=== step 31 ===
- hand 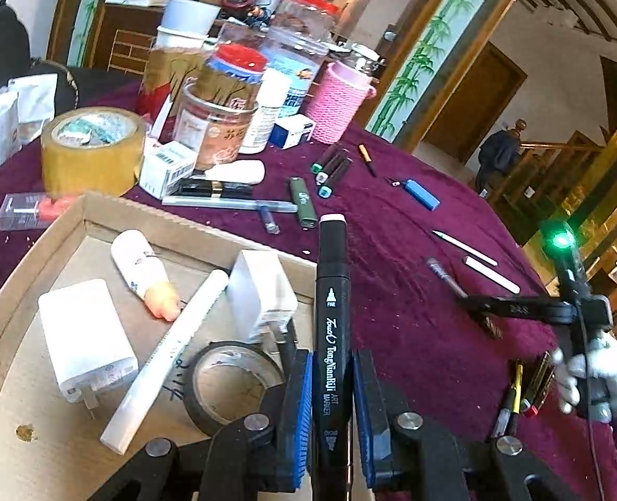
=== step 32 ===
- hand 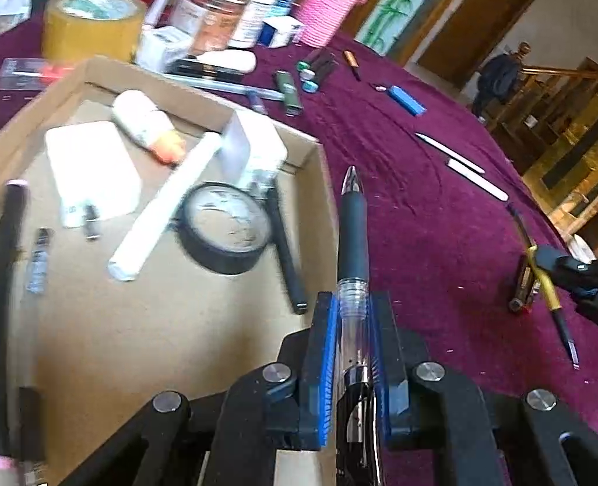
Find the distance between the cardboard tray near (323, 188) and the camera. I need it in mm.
around 253 mm

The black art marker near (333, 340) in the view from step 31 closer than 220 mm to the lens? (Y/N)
Y

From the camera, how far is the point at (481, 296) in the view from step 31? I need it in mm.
around 344 mm

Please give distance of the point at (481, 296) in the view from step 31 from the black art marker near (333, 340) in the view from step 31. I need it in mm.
around 301 mm

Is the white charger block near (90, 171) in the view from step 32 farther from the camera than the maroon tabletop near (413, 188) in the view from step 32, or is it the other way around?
the maroon tabletop

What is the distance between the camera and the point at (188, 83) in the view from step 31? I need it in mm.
around 300 mm

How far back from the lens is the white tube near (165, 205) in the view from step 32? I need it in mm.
around 199 mm

